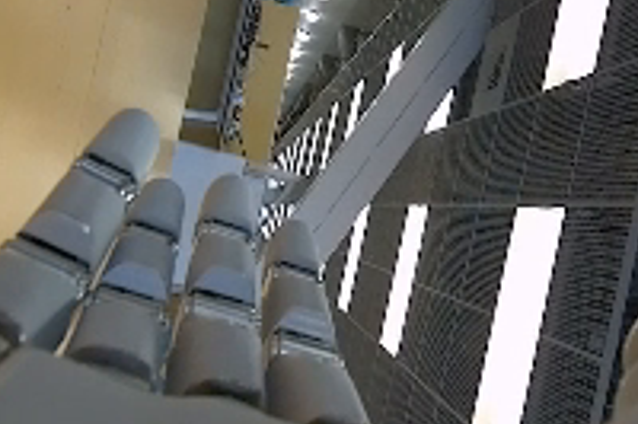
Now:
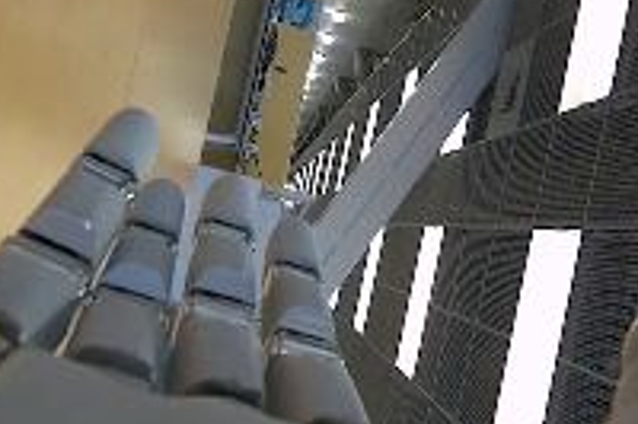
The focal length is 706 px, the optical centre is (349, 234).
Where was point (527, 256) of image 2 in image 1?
[511, 233]
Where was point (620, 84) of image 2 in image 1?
[603, 62]
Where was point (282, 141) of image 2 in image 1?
[265, 119]
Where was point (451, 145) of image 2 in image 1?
[435, 123]
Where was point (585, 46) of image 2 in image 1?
[568, 24]
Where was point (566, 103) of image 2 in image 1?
[550, 81]
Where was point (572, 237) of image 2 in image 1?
[555, 214]
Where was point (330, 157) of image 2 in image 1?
[314, 136]
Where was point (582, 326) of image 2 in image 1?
[566, 304]
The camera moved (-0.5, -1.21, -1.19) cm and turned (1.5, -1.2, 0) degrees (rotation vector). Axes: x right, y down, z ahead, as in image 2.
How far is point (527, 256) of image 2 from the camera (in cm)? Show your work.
Match in image 1: (511, 233)
Lens distortion: small
With the camera's turn undone = (511, 233) rotated by (-1.5, 1.2, 0) degrees = (527, 252)
Shift in y = 252 - 256 = -4 px, too small to triangulate
Depth by eye: about 405.6 cm
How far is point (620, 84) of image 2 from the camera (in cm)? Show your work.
Match in image 1: (603, 62)
Lens distortion: small, but non-square pixels can throw off triangulation
Depth by eye: about 345.4 cm
